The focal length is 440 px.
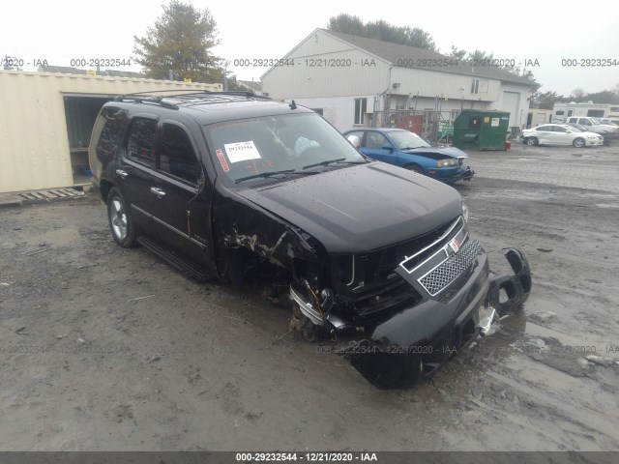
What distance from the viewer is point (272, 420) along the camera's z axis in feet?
9.43

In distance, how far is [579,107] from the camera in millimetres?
50281

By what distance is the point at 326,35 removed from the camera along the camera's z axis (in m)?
32.8

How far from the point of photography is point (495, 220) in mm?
7797

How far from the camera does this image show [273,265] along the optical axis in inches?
152

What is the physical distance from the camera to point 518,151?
25.7 meters

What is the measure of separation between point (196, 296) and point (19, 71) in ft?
25.0

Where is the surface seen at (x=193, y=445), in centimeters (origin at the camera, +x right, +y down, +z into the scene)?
(-70, 130, 268)

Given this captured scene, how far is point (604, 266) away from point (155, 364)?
5260mm

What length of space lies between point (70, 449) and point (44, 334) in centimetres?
167

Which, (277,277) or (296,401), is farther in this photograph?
(277,277)

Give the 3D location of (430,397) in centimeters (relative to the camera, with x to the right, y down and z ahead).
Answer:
(85, 116, 307)

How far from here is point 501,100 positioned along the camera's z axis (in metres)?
41.3

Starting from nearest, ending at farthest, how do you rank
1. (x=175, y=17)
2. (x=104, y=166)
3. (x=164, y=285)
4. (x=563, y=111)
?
(x=164, y=285) → (x=104, y=166) → (x=175, y=17) → (x=563, y=111)

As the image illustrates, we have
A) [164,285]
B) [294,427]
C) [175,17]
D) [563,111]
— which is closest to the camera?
[294,427]

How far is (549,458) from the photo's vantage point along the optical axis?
254cm

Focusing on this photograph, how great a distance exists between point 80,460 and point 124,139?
393cm

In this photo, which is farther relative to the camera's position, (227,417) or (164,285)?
(164,285)

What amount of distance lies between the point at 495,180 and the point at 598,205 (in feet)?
13.6

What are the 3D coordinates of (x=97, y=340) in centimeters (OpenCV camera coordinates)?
(-186, 95, 386)

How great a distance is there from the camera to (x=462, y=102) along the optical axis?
1433 inches

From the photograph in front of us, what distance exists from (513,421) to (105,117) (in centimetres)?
593

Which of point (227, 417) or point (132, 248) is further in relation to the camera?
point (132, 248)
